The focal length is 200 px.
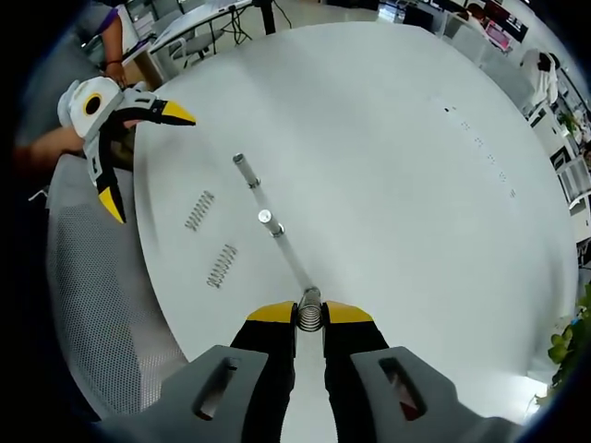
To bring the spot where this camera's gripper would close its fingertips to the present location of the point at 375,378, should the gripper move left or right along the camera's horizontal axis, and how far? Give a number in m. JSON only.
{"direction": "right", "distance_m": 0.018}

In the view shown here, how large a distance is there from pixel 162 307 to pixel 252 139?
10.47 inches

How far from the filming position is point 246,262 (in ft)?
0.674

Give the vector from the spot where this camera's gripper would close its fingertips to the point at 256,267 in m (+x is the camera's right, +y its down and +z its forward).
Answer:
(-0.054, -0.009, 0.078)

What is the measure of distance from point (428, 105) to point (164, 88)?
633mm

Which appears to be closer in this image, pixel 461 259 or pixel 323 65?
pixel 461 259

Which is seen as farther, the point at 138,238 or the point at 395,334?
the point at 138,238

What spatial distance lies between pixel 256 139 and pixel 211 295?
8.29 inches

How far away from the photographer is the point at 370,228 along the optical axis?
0.685ft

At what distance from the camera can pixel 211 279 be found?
202mm

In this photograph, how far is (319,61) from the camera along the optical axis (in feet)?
1.022

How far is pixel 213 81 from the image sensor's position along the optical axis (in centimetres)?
31.4

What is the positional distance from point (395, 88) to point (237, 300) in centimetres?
42.8

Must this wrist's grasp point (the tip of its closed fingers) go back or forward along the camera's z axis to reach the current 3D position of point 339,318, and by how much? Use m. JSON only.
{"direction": "back", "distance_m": 0.040}

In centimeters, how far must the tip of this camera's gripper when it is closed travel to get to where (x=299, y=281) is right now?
7.2

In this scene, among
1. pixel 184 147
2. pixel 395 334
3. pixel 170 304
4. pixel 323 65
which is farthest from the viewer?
pixel 323 65

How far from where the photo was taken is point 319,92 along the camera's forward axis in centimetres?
27.7

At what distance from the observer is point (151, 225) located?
0.226 metres

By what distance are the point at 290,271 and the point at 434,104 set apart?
1.290 ft

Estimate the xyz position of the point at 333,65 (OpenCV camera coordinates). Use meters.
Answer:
(0.063, -0.314, 0.305)

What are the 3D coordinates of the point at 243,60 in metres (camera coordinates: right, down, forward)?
(-0.141, -0.374, 0.334)

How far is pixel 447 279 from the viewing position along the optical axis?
184mm

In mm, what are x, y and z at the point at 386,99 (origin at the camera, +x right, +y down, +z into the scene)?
(144, -206, 270)

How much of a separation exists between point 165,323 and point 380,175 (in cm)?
35.0

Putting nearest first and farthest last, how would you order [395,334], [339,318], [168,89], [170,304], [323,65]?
1. [339,318]
2. [395,334]
3. [170,304]
4. [323,65]
5. [168,89]

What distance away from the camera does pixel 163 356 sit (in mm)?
160

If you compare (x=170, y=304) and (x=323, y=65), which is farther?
(x=323, y=65)
